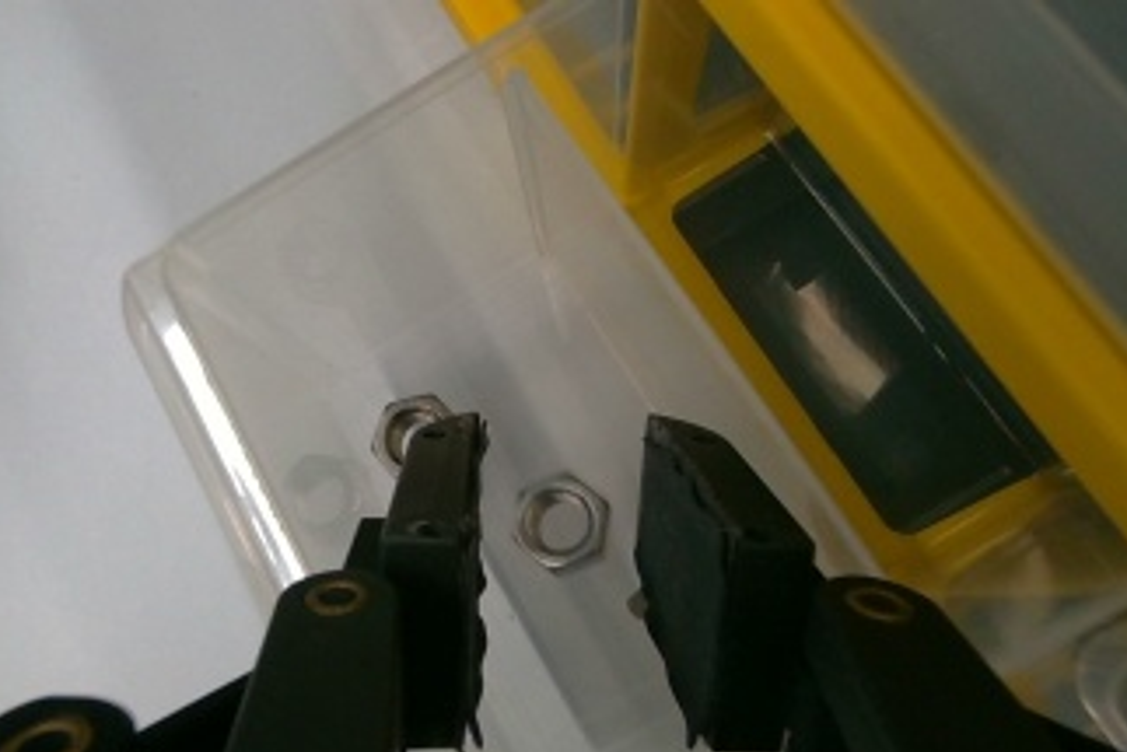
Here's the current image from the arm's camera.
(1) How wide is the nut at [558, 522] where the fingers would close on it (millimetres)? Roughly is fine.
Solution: 23 millimetres
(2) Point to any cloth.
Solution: not in view
